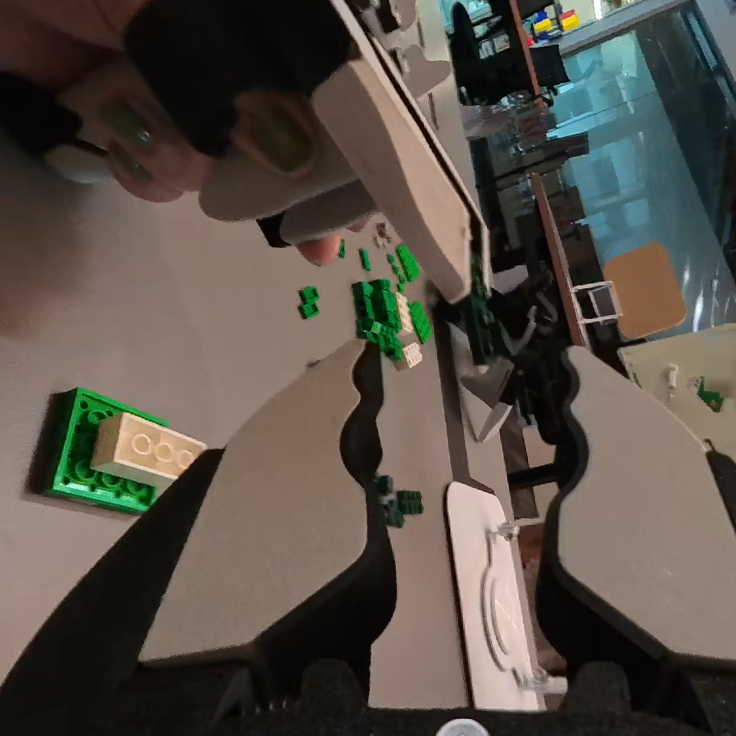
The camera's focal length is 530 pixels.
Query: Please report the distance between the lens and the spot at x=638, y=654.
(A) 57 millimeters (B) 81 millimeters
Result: (A) 57 millimeters
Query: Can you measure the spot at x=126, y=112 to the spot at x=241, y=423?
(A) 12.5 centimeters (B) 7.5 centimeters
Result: (A) 12.5 centimeters
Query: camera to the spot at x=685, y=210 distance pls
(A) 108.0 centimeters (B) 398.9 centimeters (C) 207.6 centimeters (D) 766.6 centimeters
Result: (B) 398.9 centimeters
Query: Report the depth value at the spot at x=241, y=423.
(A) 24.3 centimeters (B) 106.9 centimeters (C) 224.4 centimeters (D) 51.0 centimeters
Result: (A) 24.3 centimeters
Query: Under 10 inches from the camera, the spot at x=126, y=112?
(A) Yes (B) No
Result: (A) Yes
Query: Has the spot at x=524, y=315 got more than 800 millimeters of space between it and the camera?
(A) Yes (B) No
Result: (B) No
